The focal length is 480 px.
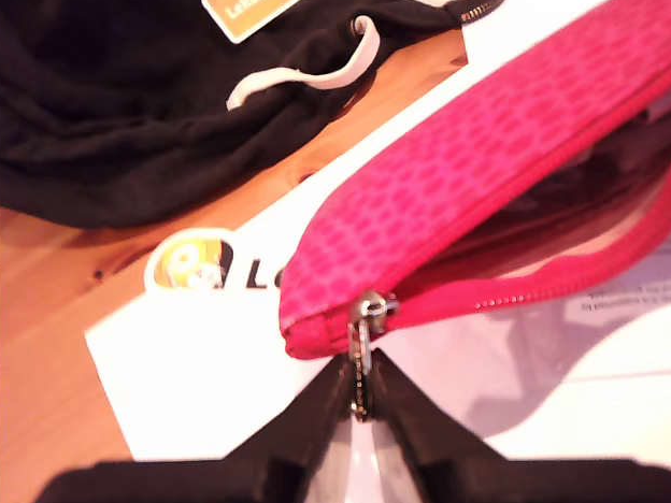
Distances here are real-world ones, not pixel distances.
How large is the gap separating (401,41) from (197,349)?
0.225 m

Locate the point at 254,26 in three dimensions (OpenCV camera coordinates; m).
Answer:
(-0.054, -0.151, 0.331)

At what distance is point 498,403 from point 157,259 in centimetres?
19.0

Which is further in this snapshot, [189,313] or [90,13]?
[90,13]

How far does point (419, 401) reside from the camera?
0.098 m

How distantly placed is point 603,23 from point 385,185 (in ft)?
0.236

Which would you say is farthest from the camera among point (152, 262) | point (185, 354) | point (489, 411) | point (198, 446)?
point (152, 262)

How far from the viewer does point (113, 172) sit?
0.279 meters

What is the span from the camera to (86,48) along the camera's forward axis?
30.8 cm

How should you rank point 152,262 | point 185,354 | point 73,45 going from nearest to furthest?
point 185,354 < point 152,262 < point 73,45

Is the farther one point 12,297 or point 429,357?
point 12,297

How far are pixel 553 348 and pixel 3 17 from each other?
31.8 centimetres

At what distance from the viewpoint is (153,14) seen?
1.062 ft

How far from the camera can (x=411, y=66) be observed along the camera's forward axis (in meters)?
0.303

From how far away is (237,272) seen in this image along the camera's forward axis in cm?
25.3

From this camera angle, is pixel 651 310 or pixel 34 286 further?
pixel 34 286

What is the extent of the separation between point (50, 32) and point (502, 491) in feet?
1.082

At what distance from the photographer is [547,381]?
0.186 metres

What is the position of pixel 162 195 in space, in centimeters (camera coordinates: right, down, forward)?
(-9.6, -3.2, 27.5)

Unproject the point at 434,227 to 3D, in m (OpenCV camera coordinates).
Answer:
(0.024, -0.006, 0.116)

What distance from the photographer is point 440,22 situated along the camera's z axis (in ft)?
1.009

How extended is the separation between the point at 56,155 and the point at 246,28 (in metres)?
0.146

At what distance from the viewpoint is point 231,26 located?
32.7 centimetres
